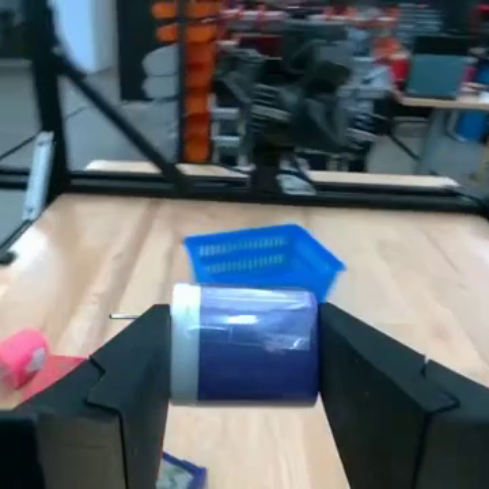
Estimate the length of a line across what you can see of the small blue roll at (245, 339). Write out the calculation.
Physical size ≈ 2.4 cm
Opposite edges: (245, 288), (245, 401)
Size in pixels = 401 - 288 = 113 px
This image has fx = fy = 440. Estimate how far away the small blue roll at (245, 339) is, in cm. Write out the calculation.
Depth = focal length * physical size / size in pixels = 440 * 2.4 / 113 = 9.3 cm
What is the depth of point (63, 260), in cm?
58.1
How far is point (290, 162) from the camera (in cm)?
76.8
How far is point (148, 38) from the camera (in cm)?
339.7
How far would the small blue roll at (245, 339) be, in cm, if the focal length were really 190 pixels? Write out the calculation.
Depth = focal length * physical size / size in pixels = 190 * 2.4 / 113 = 4.0 cm
